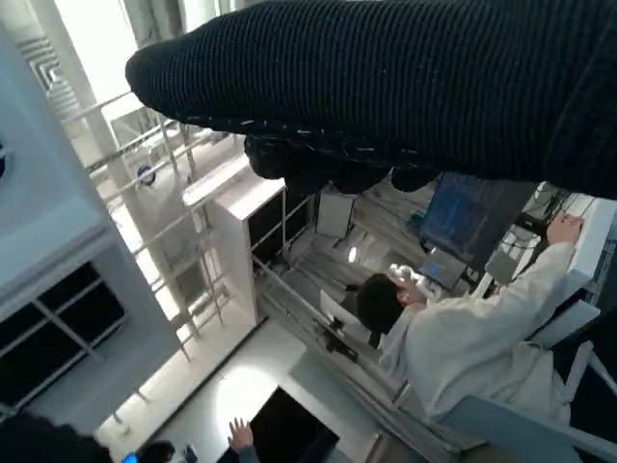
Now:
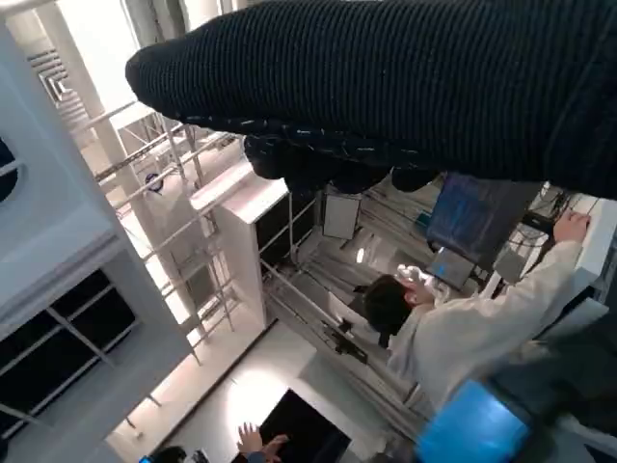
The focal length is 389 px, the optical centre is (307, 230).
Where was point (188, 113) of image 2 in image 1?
on the gripper
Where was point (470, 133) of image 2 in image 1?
on the gripper
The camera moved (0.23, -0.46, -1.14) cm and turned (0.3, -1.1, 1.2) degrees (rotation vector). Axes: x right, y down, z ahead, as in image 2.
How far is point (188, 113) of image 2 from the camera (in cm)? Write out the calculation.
Match in image 1: it moves with the camera, so can't triangulate
Depth by eye ~ 8.5 cm
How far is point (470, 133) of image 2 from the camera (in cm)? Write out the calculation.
Match in image 1: it moves with the camera, so can't triangulate
Depth by eye ~ 6.1 cm
